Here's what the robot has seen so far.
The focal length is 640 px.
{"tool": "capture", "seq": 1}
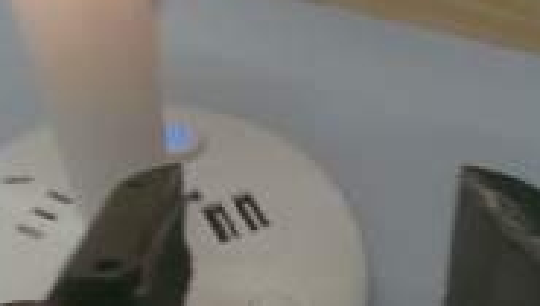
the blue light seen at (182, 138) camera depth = 186 millimetres
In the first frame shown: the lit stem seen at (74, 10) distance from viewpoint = 98 millimetres
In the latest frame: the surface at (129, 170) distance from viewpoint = 124 millimetres
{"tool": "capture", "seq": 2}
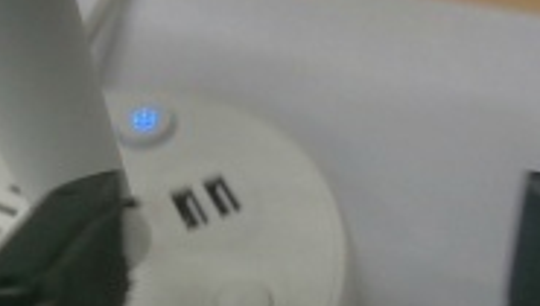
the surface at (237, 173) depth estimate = 164 millimetres
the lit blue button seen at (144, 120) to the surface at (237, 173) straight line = 32 millimetres
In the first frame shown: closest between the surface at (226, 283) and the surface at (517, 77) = the surface at (226, 283)
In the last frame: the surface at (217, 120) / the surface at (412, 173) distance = 68 millimetres
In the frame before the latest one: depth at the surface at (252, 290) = 151 millimetres
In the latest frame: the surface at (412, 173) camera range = 204 millimetres
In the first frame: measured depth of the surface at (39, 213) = 164 millimetres
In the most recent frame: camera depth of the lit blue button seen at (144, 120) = 175 millimetres
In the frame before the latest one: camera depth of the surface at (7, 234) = 159 millimetres
